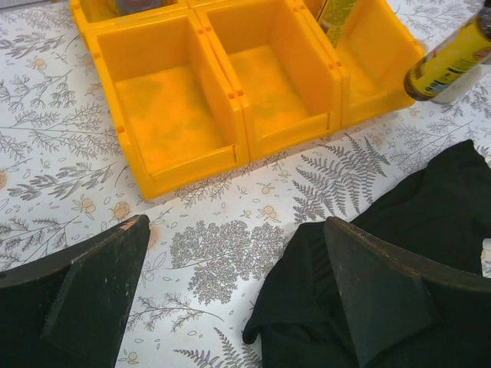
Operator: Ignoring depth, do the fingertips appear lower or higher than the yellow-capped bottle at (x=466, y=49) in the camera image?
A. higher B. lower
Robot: B
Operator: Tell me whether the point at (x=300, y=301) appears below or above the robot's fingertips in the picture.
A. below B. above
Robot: A
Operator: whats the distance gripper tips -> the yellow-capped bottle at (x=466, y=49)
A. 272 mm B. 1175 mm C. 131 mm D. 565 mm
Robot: A
